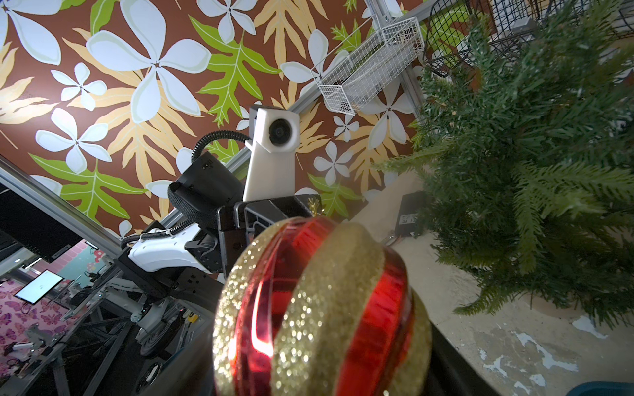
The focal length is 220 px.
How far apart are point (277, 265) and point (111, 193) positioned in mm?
778

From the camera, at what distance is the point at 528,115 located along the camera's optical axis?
0.645 feet

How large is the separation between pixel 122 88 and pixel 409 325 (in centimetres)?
77.2

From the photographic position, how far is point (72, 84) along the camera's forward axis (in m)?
0.530

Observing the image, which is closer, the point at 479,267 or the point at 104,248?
the point at 479,267

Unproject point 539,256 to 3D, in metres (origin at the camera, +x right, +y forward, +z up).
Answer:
(0.219, 0.216, -0.054)

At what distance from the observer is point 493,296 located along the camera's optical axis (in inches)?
8.73

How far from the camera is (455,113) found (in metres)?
0.249

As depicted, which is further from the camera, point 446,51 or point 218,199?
point 446,51

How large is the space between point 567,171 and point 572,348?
29.0cm

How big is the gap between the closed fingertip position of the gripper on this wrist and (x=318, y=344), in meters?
0.046

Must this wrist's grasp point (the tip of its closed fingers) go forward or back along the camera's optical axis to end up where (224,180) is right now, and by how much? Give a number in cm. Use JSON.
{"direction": "forward", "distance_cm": 15.1}

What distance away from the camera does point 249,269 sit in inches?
2.72

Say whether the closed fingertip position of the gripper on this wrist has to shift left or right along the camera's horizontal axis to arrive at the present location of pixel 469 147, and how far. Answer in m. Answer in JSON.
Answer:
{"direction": "right", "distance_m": 0.130}

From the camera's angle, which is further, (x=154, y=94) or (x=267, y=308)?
(x=154, y=94)

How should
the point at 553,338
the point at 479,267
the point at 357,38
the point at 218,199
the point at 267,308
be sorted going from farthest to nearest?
the point at 357,38 > the point at 553,338 > the point at 479,267 > the point at 218,199 > the point at 267,308

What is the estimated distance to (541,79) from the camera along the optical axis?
0.162m

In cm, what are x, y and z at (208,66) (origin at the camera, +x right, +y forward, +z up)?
(-29.0, 60.2, 33.1)

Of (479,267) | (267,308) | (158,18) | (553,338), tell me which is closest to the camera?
(267,308)

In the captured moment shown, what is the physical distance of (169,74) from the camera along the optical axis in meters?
0.580

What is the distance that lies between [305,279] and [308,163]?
0.719m

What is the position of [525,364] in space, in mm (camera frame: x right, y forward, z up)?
(303, 319, -225)

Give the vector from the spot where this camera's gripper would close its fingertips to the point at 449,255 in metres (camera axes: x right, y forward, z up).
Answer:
(0.150, 0.155, -0.011)

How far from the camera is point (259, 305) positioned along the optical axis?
6.1cm

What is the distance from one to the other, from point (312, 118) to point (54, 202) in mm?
725

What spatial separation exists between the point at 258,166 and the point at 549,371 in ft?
1.501

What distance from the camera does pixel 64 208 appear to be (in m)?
0.578
